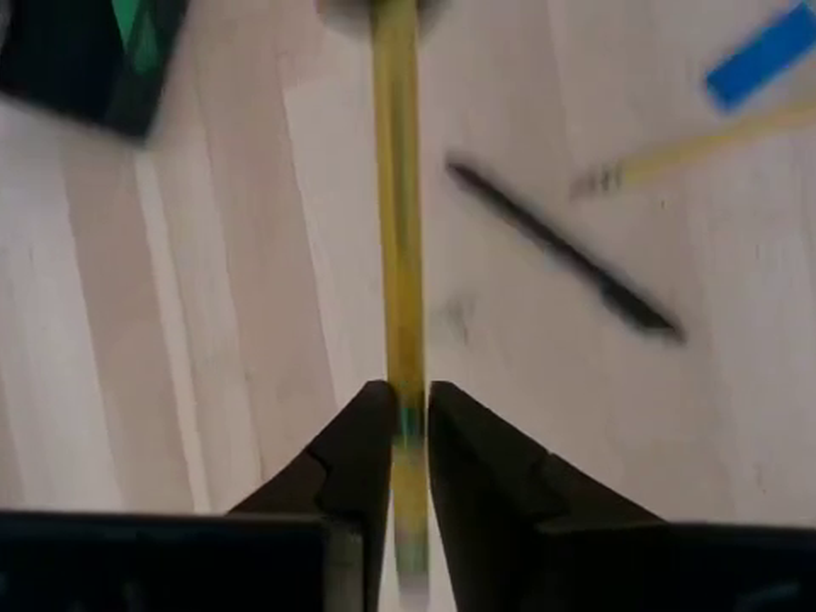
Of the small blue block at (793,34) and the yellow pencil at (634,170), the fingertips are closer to the yellow pencil.
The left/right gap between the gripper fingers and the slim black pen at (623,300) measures 0.118 meters to the right.
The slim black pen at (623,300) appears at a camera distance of 0.268 meters.
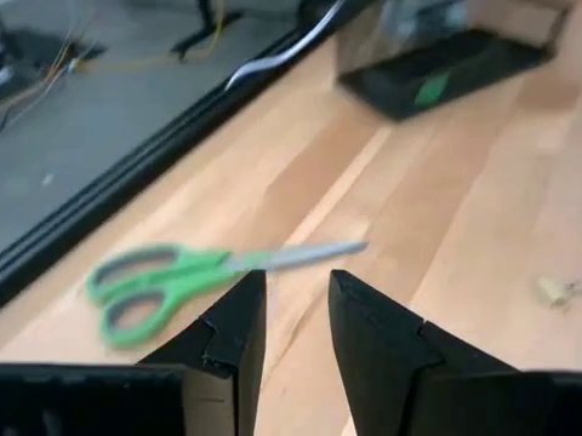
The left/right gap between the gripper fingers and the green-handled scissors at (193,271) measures 0.055 meters to the left.
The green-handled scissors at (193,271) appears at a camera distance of 0.273 meters.
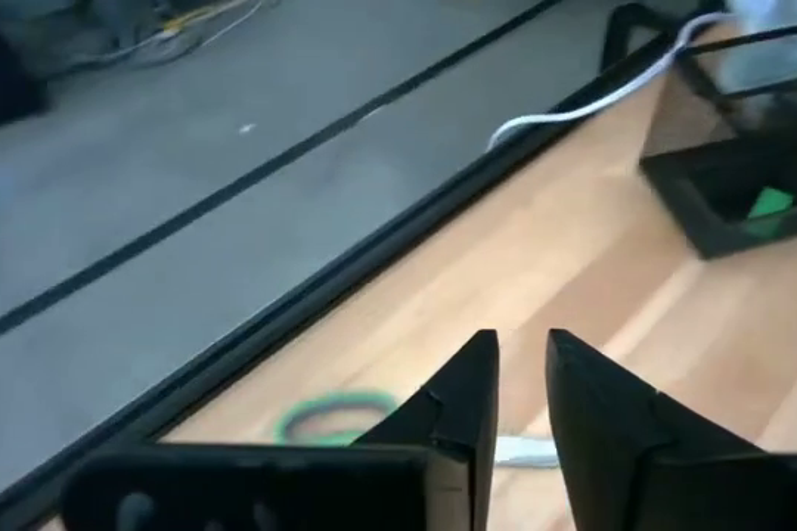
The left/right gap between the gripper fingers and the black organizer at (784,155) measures 0.234 meters to the right.
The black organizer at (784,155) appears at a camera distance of 0.365 meters.
